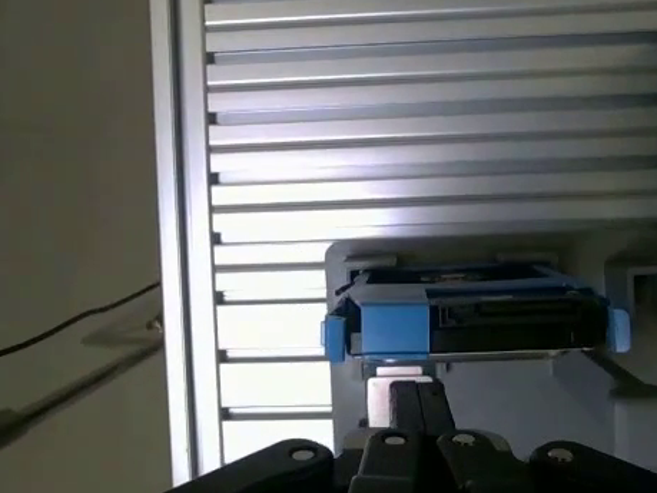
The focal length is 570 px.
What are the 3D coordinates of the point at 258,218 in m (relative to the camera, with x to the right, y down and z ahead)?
(-0.046, -0.019, 0.381)

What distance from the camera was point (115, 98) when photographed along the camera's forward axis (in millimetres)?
1212

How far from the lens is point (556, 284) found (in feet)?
0.783

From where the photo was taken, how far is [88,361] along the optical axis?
1.251 metres

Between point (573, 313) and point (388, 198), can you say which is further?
point (388, 198)

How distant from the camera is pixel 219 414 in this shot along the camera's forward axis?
0.392 meters

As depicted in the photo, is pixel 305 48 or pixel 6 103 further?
pixel 6 103

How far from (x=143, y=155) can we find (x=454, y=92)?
3.193 feet

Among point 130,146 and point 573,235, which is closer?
point 573,235

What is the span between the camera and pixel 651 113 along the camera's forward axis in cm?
34.2

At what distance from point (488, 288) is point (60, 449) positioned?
50.69 inches

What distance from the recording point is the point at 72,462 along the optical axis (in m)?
1.269

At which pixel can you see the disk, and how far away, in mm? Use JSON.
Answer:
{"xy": [475, 317], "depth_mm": 216}

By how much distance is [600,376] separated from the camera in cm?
25.6

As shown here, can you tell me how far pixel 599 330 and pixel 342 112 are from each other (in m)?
0.222

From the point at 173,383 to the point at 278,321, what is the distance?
0.083 metres

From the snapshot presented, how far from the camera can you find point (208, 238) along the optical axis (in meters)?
0.385

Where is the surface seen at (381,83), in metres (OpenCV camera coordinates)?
(0.035, -0.106, 0.365)
